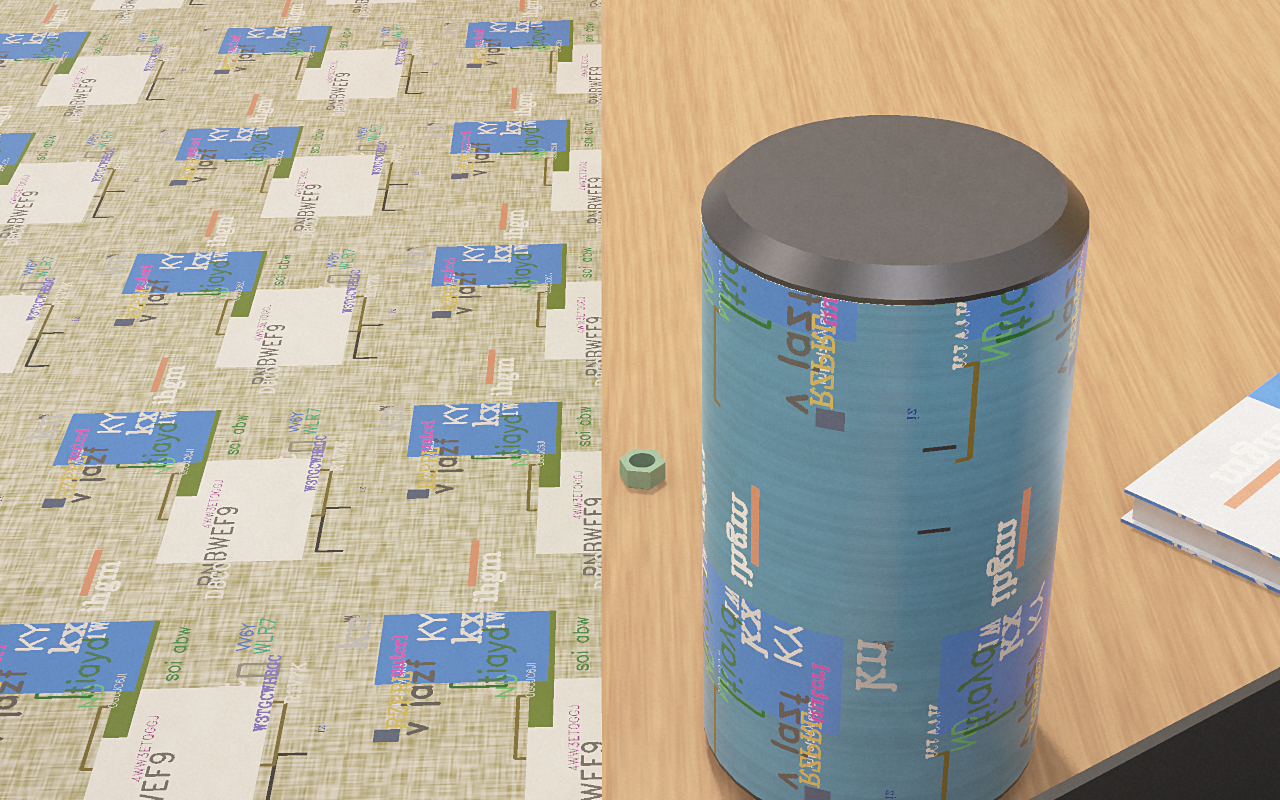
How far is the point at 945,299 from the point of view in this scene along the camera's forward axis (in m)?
0.331

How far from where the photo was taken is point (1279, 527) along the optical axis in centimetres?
46.2

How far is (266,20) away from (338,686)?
1.501 m

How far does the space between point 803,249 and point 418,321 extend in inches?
75.26

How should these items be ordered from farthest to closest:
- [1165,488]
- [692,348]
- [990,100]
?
[990,100] > [692,348] > [1165,488]

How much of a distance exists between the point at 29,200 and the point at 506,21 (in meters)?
0.766

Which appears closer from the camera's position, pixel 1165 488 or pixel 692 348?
pixel 1165 488

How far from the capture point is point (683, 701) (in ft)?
1.411

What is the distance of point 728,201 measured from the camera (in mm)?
352

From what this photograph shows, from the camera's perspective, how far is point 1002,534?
36.1 centimetres

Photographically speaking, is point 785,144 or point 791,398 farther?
point 785,144

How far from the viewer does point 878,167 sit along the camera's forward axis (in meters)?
0.362

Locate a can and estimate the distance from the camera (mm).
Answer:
(883,454), 346 mm

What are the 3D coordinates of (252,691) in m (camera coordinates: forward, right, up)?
(1.714, -0.317, -0.239)

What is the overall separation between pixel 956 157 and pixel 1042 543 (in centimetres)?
7.0

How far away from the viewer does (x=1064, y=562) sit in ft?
1.536

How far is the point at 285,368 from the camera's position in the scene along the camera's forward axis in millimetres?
2152

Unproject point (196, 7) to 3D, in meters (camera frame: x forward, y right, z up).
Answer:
(3.021, -0.640, 0.566)
